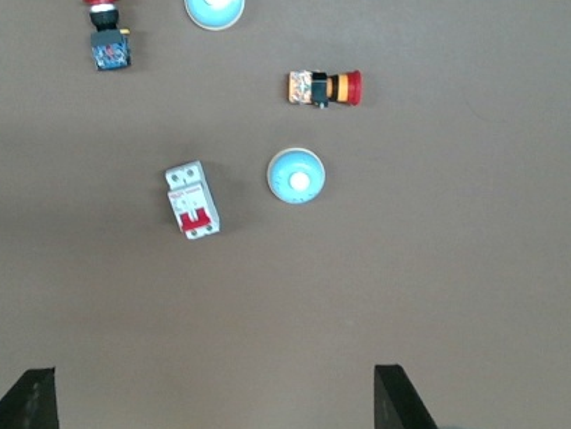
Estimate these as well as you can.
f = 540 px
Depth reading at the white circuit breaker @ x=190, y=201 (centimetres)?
55.5

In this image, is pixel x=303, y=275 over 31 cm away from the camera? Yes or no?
yes

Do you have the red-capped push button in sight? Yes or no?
yes

